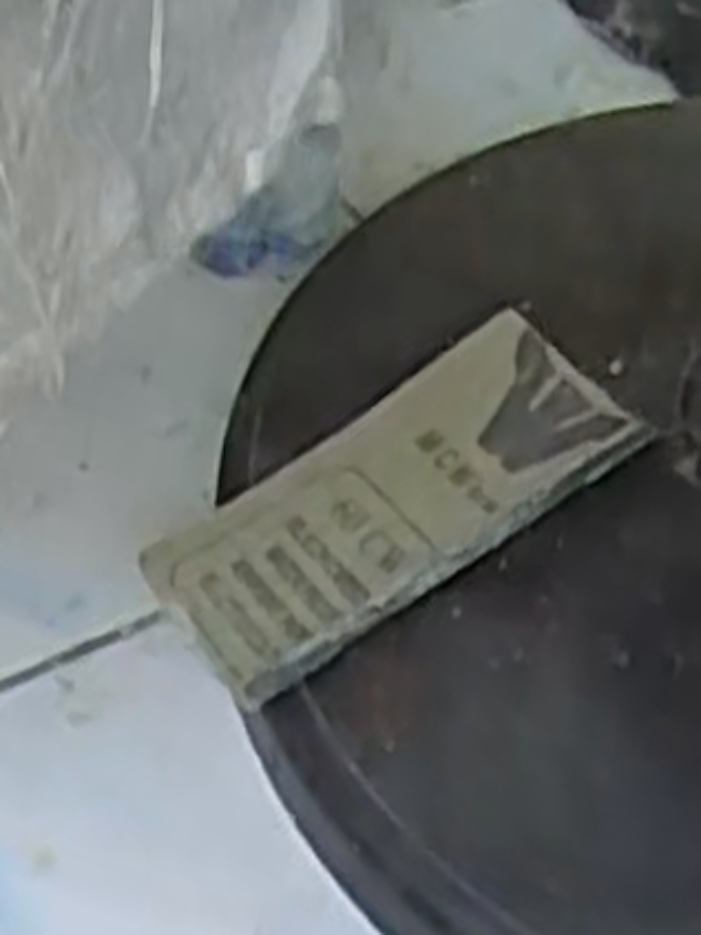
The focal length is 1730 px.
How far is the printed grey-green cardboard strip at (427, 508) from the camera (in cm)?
49.4
